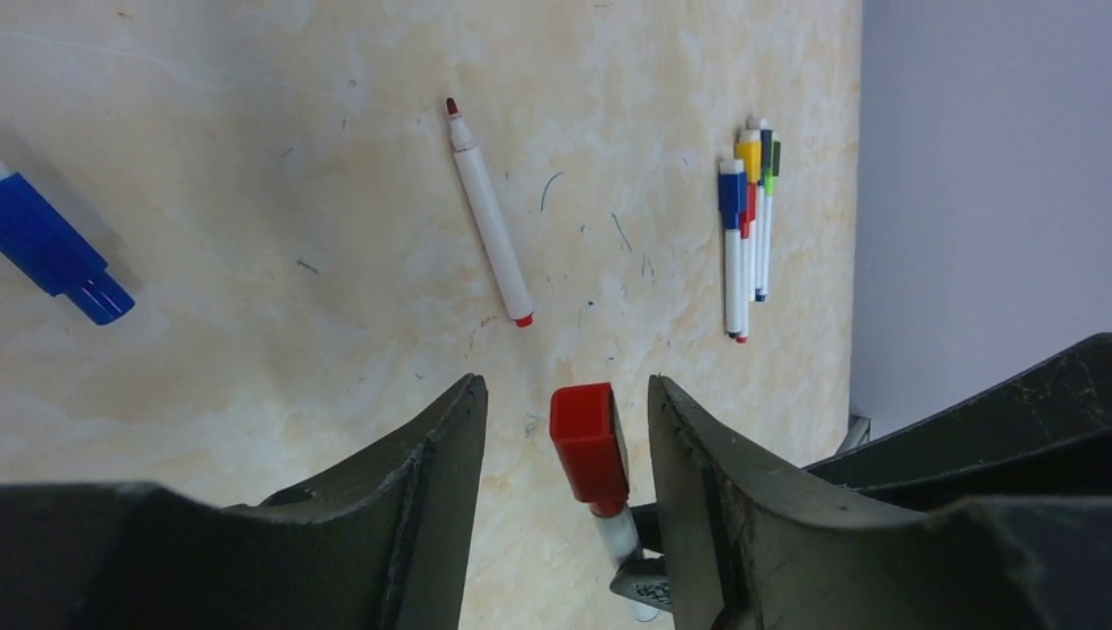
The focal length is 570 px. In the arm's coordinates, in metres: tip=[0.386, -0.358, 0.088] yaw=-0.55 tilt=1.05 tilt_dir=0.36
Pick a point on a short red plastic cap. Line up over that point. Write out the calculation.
Short red plastic cap: at (586, 440)
Going straight down, the gripper lands at: (416, 353)
Error right in the picture ≈ -0.028 m (measured in the arm's xy plane; from this camera angle, the point appears right of the landing spot)
Error up in the picture ≈ 0.000 m
Picture right, in the arm's axes = (cos(yaw), sin(yaw)) = (cos(-0.55), sin(-0.55)) = (0.853, -0.523)
Picture up, in the arm's axes = (-sin(yaw), cos(yaw)) = (0.523, 0.853)
Move = error right * picture right + error up * picture up = -0.028 * (0.853, -0.523) + 0.000 * (0.523, 0.853) = (-0.024, 0.015) m
New position = tip + move = (0.386, -0.358) + (-0.024, 0.015) = (0.362, -0.343) m
Length of the move = sqrt((-0.024)^2 + 0.015^2) = 0.028 m
Lined up before moving (within 0.02 m)? 0.028 >= 0.02, so no
